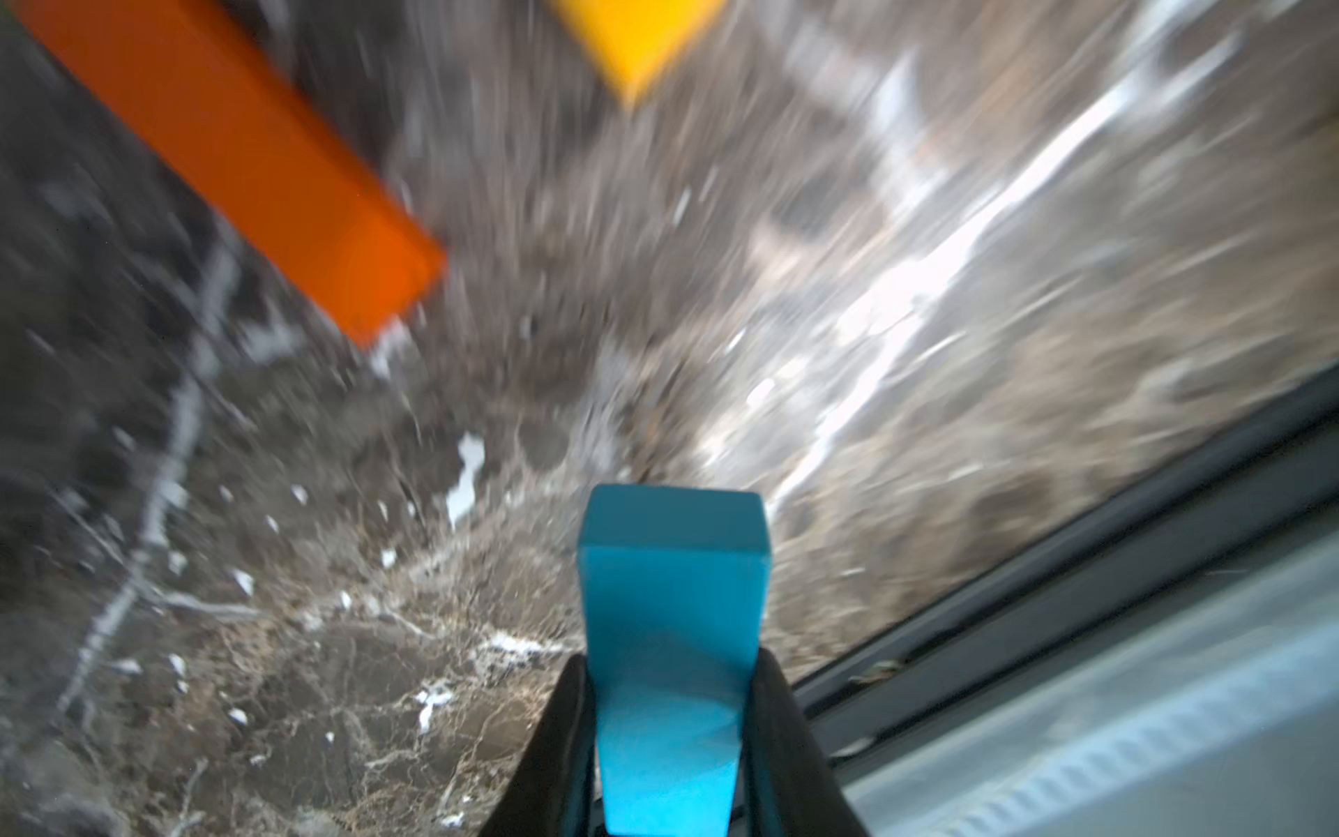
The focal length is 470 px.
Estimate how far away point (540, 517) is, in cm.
15.4
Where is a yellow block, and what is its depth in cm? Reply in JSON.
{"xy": [630, 33], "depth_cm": 9.5}
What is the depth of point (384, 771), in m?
0.201
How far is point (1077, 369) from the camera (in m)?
0.134
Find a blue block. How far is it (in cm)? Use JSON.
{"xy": [676, 550], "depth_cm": 6.8}
